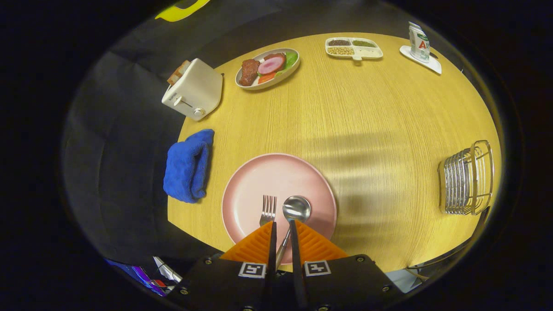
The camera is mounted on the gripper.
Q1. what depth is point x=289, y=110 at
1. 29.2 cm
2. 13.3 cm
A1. 1

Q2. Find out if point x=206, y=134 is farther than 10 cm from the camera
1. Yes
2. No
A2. 1

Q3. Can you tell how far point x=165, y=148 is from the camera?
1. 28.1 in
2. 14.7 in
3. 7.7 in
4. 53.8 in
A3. 1

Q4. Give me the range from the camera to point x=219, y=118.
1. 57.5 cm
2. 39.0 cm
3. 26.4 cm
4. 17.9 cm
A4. 2

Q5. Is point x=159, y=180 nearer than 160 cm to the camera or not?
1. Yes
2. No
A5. 1

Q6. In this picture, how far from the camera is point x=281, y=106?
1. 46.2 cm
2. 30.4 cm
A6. 2

